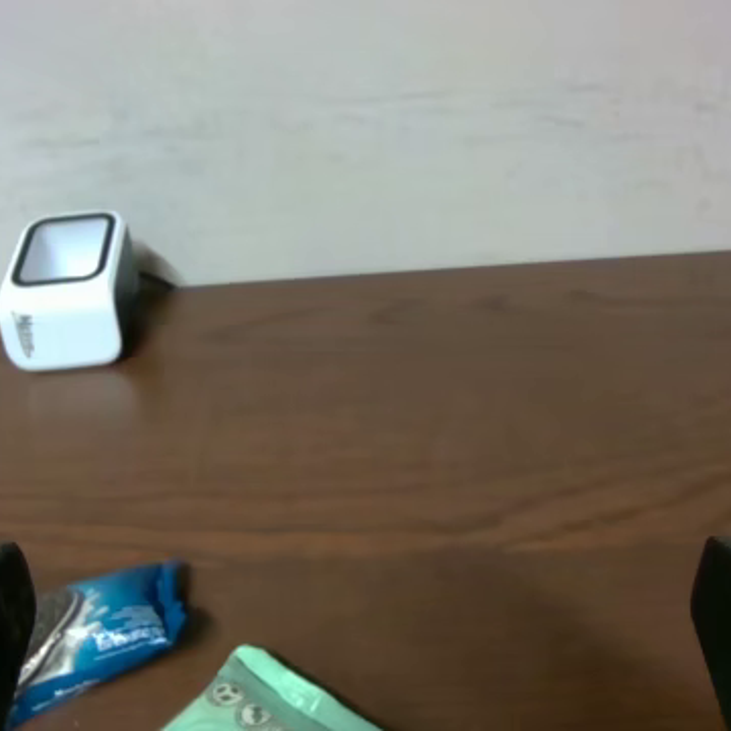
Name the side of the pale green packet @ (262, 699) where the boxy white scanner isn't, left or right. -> Right
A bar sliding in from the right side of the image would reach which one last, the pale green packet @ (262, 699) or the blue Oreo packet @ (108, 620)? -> The blue Oreo packet
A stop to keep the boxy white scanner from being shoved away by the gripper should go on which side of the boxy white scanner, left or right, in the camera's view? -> Left
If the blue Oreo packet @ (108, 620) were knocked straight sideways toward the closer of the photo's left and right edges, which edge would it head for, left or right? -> Left
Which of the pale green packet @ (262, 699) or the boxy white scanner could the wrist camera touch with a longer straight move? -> The boxy white scanner
